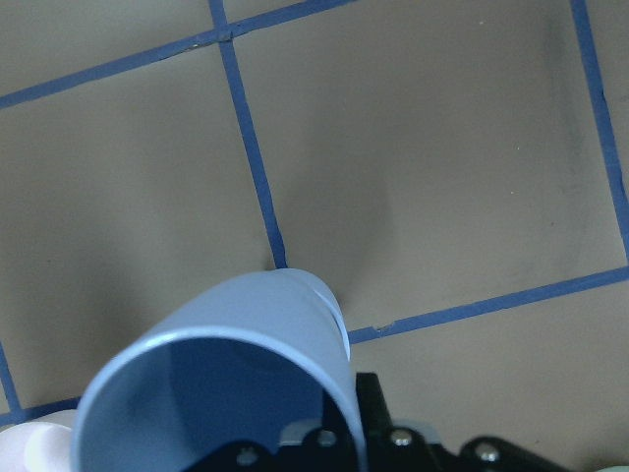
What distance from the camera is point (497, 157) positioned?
32.0cm

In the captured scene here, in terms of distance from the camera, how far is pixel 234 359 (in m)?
0.226

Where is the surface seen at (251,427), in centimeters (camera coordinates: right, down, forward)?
(-2.7, 8.0, 19.2)

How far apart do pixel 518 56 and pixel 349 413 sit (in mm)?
288

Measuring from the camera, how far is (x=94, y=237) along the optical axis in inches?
13.64

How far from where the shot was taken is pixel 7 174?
34.7 cm

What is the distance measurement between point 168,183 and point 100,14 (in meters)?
0.132

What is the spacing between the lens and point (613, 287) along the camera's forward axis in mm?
322

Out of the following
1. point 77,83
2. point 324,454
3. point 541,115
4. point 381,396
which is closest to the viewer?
point 324,454

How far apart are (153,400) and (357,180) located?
20.6cm

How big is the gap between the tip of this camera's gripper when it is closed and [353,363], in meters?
0.184

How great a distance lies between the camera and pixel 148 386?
0.173m

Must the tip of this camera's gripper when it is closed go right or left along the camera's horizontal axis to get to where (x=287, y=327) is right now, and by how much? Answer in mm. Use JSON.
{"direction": "left", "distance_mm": 21}

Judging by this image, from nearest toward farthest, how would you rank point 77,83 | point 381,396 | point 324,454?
1. point 324,454
2. point 381,396
3. point 77,83

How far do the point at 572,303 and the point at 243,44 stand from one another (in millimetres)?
298

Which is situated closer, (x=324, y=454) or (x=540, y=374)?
(x=324, y=454)

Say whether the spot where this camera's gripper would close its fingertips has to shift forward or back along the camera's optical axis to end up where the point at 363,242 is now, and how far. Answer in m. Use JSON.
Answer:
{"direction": "forward", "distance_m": 0.172}

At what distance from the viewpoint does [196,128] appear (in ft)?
1.095

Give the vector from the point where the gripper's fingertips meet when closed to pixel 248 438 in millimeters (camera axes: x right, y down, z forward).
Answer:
(-40, 25, 26)

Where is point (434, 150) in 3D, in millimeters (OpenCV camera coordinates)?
(83, -60, 323)

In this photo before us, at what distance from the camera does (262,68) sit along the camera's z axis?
0.327m

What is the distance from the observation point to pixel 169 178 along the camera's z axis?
0.338 meters

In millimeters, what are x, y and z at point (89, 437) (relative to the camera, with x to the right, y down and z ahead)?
(-67, 59, 134)

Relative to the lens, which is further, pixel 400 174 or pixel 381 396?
pixel 400 174

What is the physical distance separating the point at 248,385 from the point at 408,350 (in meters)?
0.157

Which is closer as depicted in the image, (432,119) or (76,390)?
(432,119)

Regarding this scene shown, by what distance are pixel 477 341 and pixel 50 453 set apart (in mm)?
343
